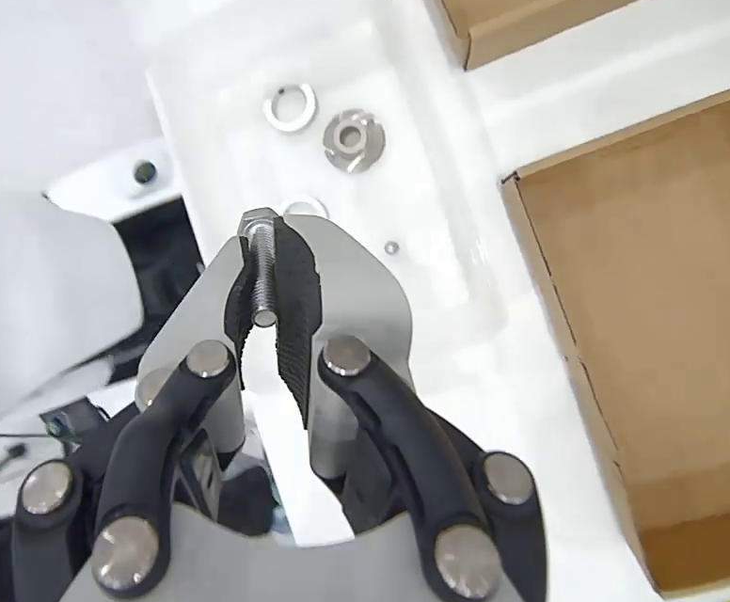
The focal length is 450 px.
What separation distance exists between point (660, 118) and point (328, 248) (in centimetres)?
30.3

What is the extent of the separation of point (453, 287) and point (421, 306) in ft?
0.108

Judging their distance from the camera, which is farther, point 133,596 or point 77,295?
point 77,295

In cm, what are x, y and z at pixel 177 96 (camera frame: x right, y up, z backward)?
(-19.7, 20.9, -42.4)

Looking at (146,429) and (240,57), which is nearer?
(146,429)

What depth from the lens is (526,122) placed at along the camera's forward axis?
380 mm

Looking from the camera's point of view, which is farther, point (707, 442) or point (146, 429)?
point (707, 442)

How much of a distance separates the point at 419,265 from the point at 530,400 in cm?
14.9

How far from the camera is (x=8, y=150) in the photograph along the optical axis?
3.878ft

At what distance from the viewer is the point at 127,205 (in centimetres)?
80.4

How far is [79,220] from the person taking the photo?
17.35 inches

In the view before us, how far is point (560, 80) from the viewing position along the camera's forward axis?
37.2 centimetres

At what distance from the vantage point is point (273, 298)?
12.5 cm

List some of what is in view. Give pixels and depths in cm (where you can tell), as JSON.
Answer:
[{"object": "flanged silver nut", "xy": [355, 135], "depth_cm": 38.8}, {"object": "silver rings", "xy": [287, 107]}]

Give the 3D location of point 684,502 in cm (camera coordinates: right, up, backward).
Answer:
(25.4, -16.2, -39.9)

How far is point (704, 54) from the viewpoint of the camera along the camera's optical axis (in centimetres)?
35.2

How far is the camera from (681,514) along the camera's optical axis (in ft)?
1.311

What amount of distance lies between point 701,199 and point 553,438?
0.226 meters
